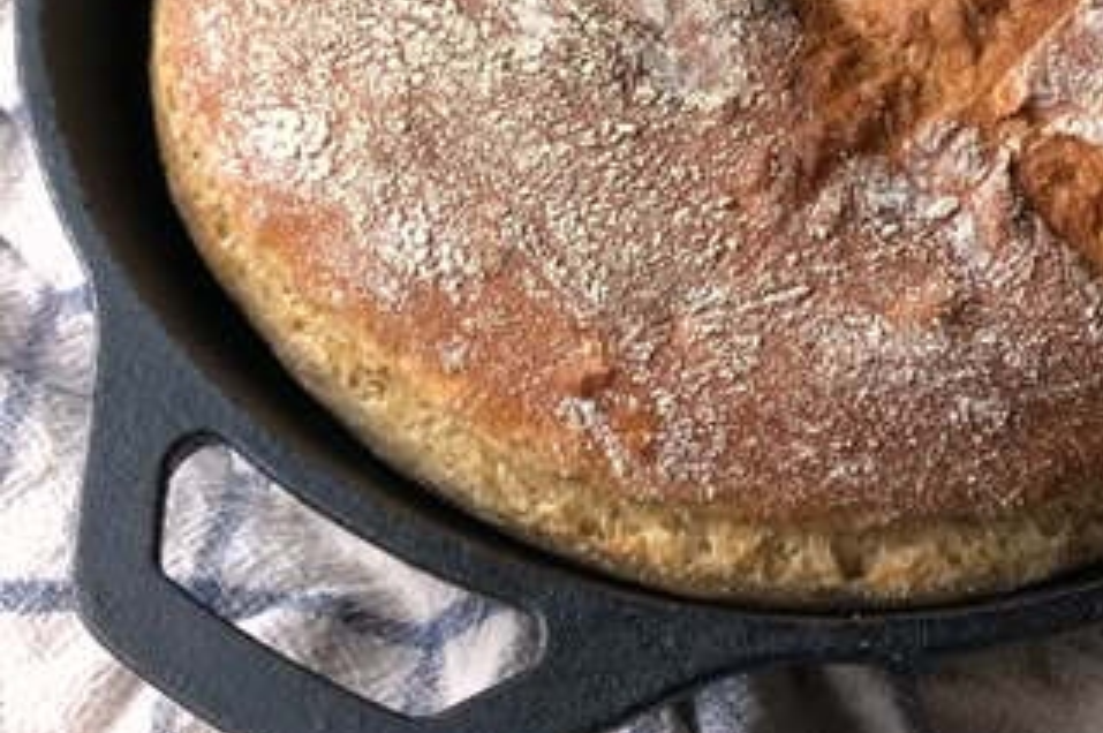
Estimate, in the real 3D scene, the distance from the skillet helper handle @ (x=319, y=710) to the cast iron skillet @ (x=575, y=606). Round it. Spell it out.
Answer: five centimetres
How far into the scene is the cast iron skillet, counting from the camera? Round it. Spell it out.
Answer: fifty-eight centimetres
